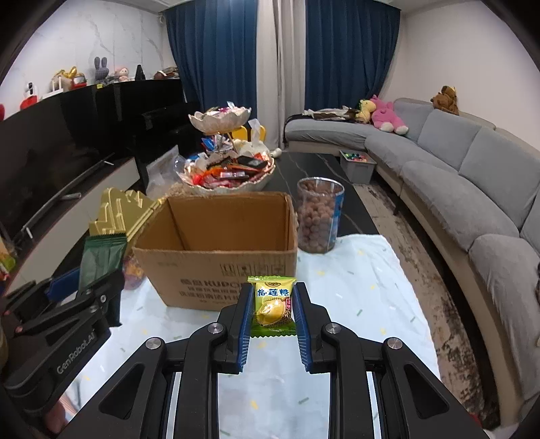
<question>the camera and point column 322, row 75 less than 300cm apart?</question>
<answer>Yes.</answer>
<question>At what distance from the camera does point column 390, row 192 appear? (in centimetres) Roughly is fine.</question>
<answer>Roughly 147cm from the viewpoint.</answer>
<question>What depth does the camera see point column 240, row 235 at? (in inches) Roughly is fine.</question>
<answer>I'd say 16in.</answer>
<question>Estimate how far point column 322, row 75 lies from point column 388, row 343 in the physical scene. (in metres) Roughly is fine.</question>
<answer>Roughly 2.77m in a straight line.</answer>
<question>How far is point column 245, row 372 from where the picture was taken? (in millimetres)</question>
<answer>The camera is 255mm from point column 245, row 372.</answer>
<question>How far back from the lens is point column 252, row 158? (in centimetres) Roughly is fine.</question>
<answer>I'd say 61cm.</answer>
